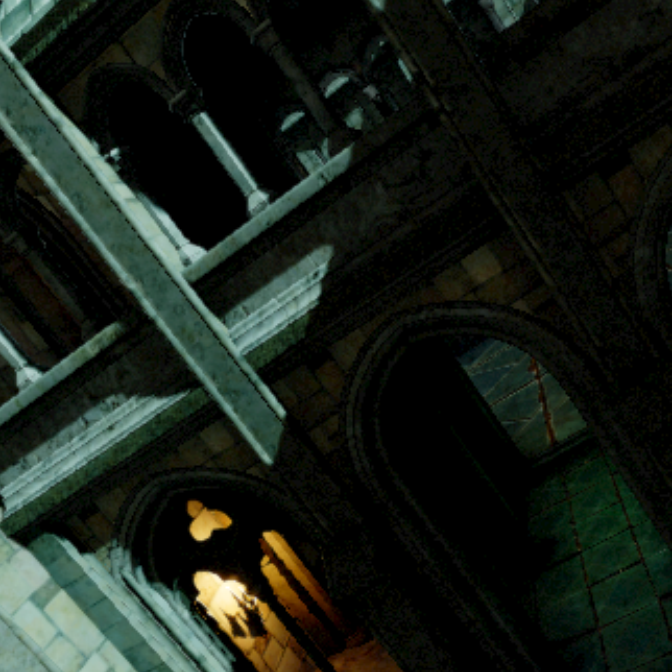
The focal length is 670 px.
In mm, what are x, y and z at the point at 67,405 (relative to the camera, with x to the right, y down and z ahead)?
(-2703, 737, 7244)

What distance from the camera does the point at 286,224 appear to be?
241 inches

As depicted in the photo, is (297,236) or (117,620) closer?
(297,236)

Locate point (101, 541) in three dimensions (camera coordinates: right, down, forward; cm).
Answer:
(-253, 228, 765)

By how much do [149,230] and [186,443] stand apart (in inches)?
85.9

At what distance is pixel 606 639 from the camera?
7.51 metres

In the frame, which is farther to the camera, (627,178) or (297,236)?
(297,236)

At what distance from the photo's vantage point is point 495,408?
16.2 m

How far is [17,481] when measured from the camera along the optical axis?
759 cm

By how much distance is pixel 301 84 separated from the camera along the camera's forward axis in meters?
6.02

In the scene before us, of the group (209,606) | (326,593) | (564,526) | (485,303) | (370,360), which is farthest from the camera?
(326,593)

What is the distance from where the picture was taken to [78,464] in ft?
23.5

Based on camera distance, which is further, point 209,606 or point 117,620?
point 209,606

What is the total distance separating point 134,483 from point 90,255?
5.68 m

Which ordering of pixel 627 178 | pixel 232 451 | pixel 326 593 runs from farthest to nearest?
1. pixel 326 593
2. pixel 232 451
3. pixel 627 178

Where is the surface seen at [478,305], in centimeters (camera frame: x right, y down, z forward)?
(134, -27, 602)

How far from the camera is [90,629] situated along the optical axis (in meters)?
7.72

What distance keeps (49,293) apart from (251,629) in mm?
8978

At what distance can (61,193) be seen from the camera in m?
6.34

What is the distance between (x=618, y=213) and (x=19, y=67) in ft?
17.3

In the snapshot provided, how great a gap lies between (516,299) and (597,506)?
5.62 metres

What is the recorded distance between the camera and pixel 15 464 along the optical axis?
24.9 ft

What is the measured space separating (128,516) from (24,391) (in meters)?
1.71
